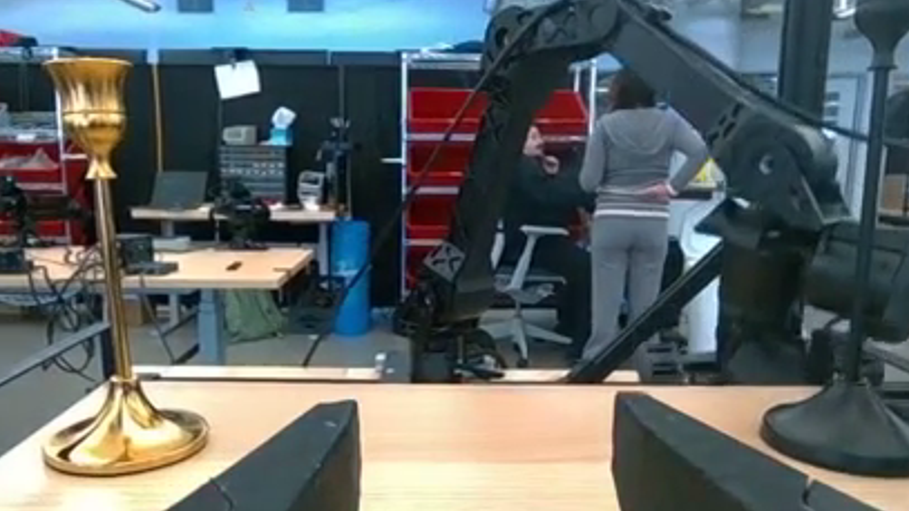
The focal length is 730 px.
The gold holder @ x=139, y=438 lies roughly 23.1 cm from the fingertips.
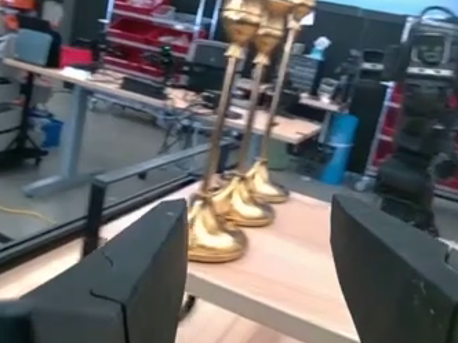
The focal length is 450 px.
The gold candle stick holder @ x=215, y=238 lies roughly 17.0 cm from the fingertips.
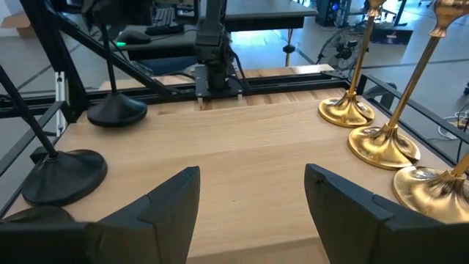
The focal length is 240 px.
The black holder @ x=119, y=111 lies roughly 24.8 cm from the fingertips.
